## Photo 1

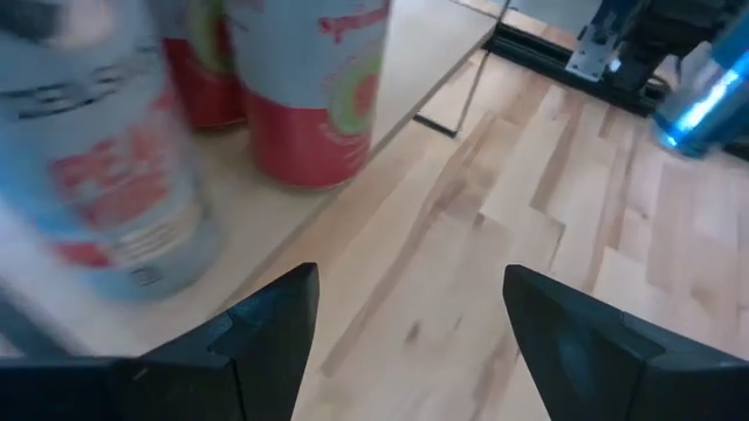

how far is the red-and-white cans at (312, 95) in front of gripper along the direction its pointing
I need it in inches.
2.3 inches

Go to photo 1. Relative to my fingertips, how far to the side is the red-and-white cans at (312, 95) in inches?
left 1.4 inches

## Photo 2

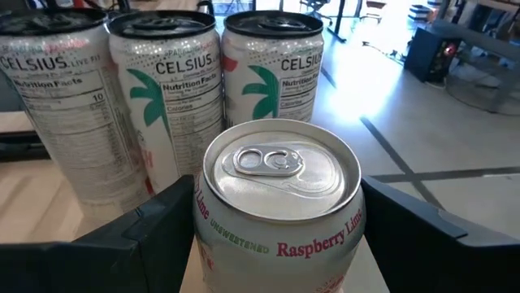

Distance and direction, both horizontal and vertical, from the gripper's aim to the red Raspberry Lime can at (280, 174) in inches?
left 0.1 inches, up 0.6 inches

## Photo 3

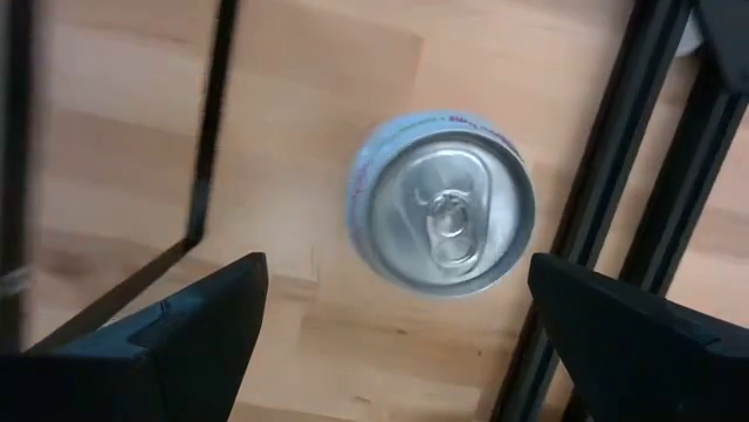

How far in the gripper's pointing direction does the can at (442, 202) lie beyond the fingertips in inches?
0.7 inches

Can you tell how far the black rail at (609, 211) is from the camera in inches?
9.4 inches

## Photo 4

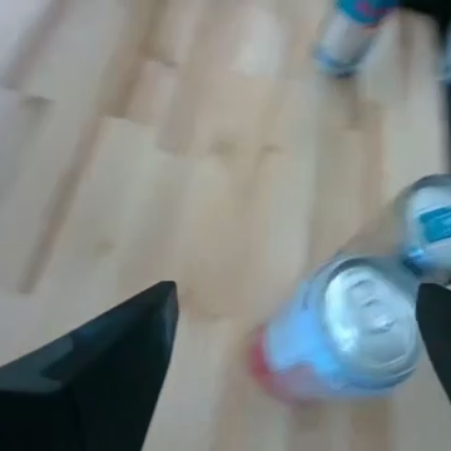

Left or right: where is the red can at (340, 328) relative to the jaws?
right

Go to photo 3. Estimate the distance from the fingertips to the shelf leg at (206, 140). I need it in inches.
7.0 inches

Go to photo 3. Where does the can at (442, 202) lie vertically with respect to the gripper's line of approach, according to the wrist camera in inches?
up 0.6 inches

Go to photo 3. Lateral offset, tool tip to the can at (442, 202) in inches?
right 0.5 inches

